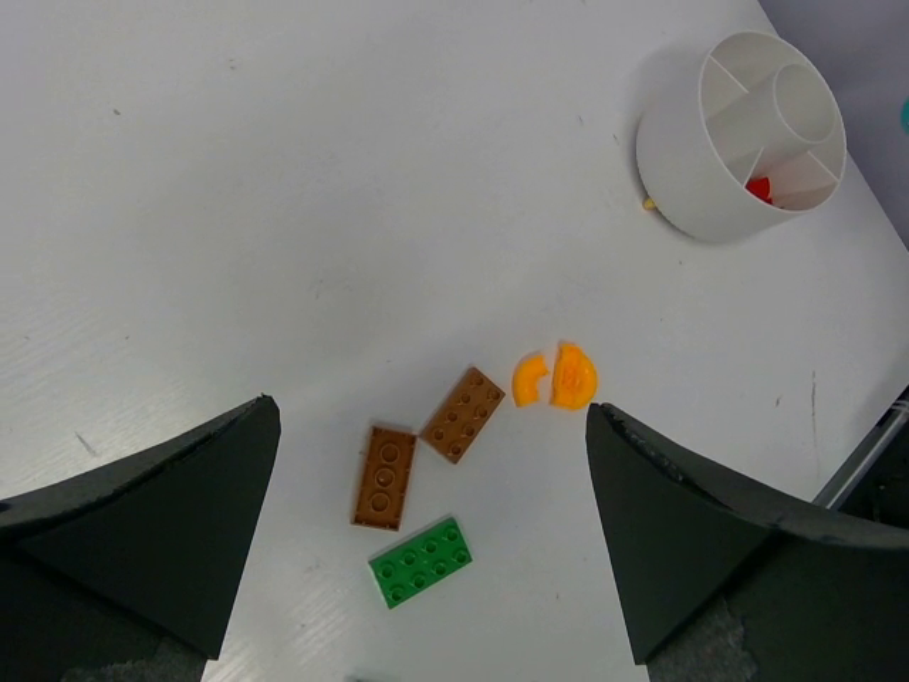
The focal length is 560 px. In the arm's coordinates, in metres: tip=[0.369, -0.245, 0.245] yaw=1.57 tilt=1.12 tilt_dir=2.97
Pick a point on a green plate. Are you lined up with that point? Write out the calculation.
Green plate: at (421, 560)
Spot straight below the gripper: (330, 440)
Error right in the image ≈ 0.062 m
Error up in the image ≈ -0.077 m
Image right, in the arm's axes = (cos(yaw), sin(yaw)) = (cos(1.57), sin(1.57)) = (0.001, 1.000)
Image up, in the arm's axes = (-sin(yaw), cos(yaw)) = (-1.000, 0.001)
Move = error right × image right + error up × image up = 0.062 × (0.001, 1.000) + (-0.077) × (-1.000, 0.001) = (0.077, 0.062) m
New position = tip + move = (0.369, -0.245) + (0.077, 0.062) = (0.446, -0.183) m
Length of the move = √(0.077² + 0.062²) = 0.099 m
Lined up (within 0.02 m)? 0.099 ≥ 0.02, so no
